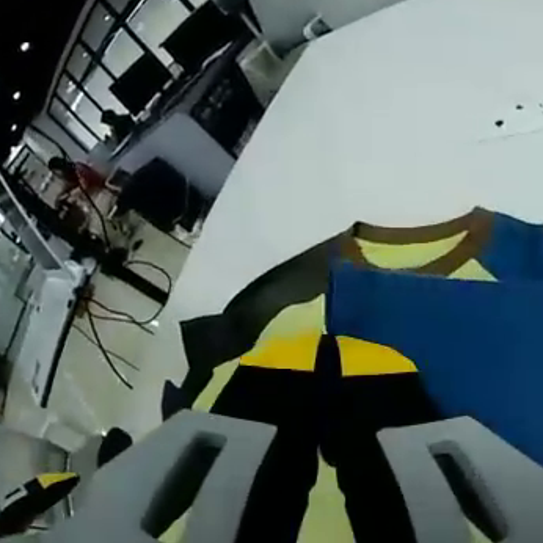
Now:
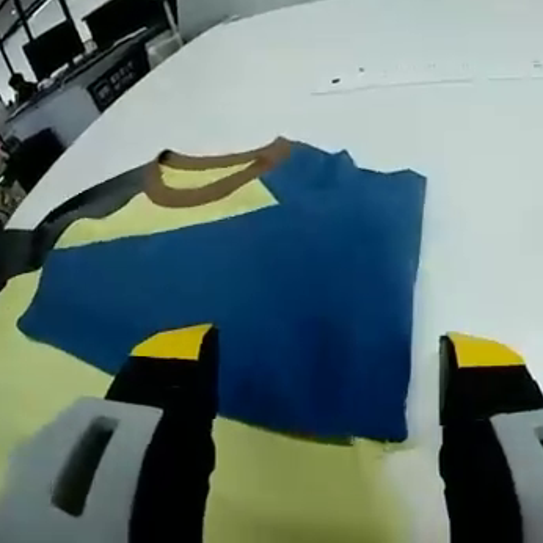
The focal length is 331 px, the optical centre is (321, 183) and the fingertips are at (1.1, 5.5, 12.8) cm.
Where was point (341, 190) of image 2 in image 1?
out of view
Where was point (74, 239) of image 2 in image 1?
[285, 327]
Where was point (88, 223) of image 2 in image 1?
[297, 310]
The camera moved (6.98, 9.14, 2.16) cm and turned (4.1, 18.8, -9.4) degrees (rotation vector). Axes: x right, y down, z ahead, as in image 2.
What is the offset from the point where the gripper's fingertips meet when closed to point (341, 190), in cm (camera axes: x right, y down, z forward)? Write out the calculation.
Match in image 1: out of view, so can't triangulate
Depth by eye: about 20.5 cm
Right of the camera = (x - centre x) * depth / focal length = (341 - 321) * 20.5 / 331 = 1.2 cm
Down from the camera = (y - centre y) * depth / focal length = (190 - 183) * 20.5 / 331 = 0.4 cm
From the fingertips = (right, down, depth) - fingertips = (1.2, 0.4, 20.5) - (1.1, 5.5, 12.8) = (0.1, -5.1, 7.7) cm
Is that point where the fingertips would close? no
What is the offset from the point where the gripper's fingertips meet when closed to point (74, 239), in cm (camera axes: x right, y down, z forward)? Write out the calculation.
Match in image 1: (285, 327)
Lens distortion: noticeable, but triangulation still works here
Corrected for the turn = (285, 327) rotated by (-4.1, -18.8, 9.4) degrees = (133, 356)
Shift in y = 356 - 239 = 117 px
Pixels from centre = 356 - 183 = 173 px
Depth = (focal length * move down - pixels from centre * move ahead) / shift = (331 * 9.14 - 173 * 2.16) / 117 = (3025.34 - 373.68) / 117 = 2651.66 / 117 = 22.7 cm
Right of the camera: about -21.5 cm
Down from the camera: about 4.9 cm
From the fingertips = (right, down, depth) - fingertips = (-21.5, 4.9, 22.7) - (1.1, 5.5, 12.8) = (-22.6, -0.6, 9.9) cm
Is that point where the fingertips would close? no
